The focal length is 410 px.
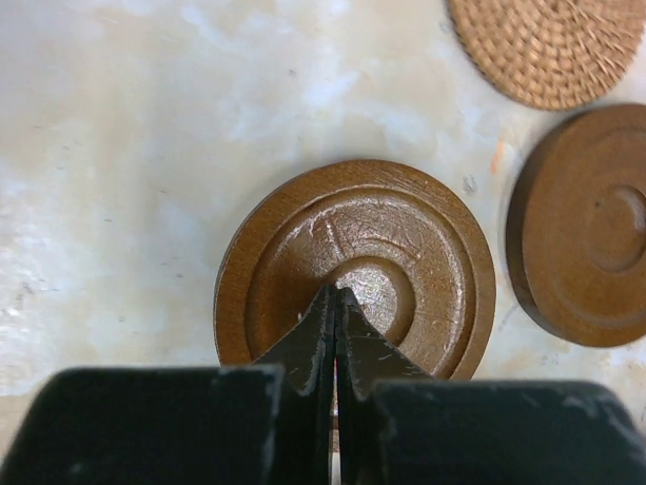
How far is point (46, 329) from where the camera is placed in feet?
0.44

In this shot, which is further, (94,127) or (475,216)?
(475,216)

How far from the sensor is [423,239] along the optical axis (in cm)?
15.4

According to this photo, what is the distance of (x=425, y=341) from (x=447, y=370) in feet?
0.05

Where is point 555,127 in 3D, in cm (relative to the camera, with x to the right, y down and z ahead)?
(10.0, -5.0, 17.3)

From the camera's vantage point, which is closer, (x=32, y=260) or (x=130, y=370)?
(x=130, y=370)

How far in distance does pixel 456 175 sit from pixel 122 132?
4.84 inches

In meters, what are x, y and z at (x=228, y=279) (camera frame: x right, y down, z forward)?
(-0.032, 0.013, 0.141)

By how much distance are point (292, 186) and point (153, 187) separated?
46 millimetres

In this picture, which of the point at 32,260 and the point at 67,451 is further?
the point at 32,260

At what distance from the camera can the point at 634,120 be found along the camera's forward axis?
0.567 feet

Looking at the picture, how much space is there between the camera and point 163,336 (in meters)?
0.14

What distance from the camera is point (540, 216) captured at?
0.17m

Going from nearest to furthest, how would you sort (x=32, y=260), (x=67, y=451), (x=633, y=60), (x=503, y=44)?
(x=67, y=451) → (x=32, y=260) → (x=503, y=44) → (x=633, y=60)

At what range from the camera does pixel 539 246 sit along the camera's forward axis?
168 mm

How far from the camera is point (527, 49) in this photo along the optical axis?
0.527 ft

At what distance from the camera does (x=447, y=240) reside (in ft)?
0.51

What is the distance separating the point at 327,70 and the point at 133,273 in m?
0.10

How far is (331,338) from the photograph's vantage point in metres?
0.10

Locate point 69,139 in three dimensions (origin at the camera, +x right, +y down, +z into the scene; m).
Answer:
(-0.079, -0.032, 0.130)

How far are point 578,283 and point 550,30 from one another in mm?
107

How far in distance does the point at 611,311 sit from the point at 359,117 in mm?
145

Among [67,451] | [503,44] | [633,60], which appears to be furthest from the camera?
[633,60]
